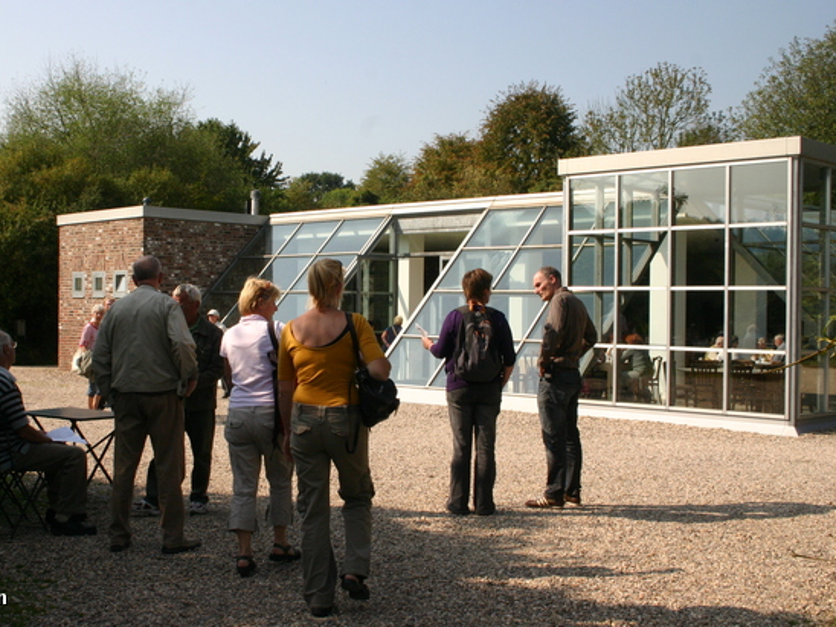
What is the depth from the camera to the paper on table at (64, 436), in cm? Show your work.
Edge pixels: (46, 435), (85, 439)
Real size across the line of sight ≈ 28.3 cm
Size in the image = sqrt((85 - 46)^2 + (439 - 435)^2) = 39 px
Focal length ≈ 910 px
Distance from the camera = focal length * real size / size in the image = 910 * 28.3 / 39 = 660.3 cm
